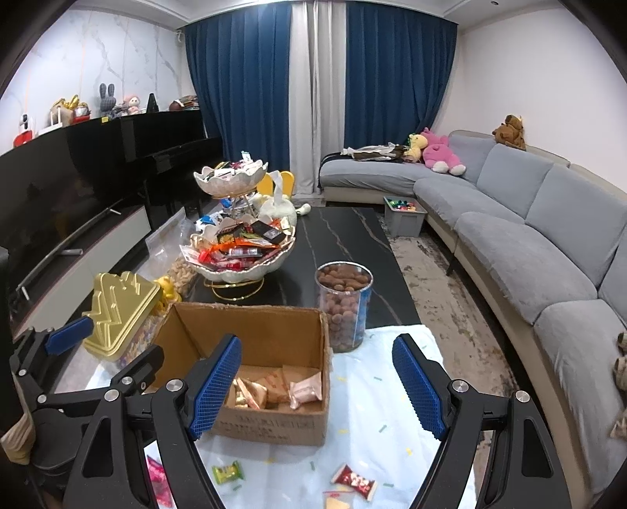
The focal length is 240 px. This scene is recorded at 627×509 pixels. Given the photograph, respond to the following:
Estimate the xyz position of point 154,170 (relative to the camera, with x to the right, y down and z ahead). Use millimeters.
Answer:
(-1110, -679, 1268)

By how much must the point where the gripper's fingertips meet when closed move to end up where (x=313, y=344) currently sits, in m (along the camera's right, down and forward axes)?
(-0.007, 0.075, 0.222)

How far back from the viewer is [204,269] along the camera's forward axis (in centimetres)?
46.3

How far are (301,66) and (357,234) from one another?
2.156 m

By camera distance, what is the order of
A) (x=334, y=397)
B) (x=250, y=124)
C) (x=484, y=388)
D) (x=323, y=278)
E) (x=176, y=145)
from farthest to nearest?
(x=250, y=124) > (x=176, y=145) > (x=484, y=388) > (x=323, y=278) > (x=334, y=397)

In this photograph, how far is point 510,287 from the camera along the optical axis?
2.170 feet

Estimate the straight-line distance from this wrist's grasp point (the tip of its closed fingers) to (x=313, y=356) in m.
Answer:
0.263

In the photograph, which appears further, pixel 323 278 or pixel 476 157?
pixel 476 157

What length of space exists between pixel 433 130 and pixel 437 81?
0.609 meters

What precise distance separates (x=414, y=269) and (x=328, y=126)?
1798mm

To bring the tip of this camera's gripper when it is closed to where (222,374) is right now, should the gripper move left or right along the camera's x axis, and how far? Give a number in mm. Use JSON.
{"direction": "left", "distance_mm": 45}

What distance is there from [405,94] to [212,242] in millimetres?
2540

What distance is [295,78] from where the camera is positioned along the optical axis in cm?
186.5

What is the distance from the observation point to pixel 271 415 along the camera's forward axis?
0.649 feet

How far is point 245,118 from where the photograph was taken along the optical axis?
2074mm

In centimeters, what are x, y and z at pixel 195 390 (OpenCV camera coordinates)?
(-4.9, 4.8, 7.9)

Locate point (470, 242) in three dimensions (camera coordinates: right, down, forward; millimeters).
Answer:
(709, -124, 953)

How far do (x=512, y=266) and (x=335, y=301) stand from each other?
75.3 cm

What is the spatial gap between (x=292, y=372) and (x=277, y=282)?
27.7cm

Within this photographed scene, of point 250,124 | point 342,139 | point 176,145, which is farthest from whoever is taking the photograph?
point 342,139

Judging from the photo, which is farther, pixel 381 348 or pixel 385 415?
pixel 381 348

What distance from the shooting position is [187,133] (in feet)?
6.412

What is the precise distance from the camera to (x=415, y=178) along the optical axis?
1.676 metres

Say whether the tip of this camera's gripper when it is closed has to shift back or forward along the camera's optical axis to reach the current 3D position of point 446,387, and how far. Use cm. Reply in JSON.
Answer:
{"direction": "back", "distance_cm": 4.8}

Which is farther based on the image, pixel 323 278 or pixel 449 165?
pixel 449 165

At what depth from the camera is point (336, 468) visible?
252mm

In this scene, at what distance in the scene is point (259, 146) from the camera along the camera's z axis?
88.47 inches
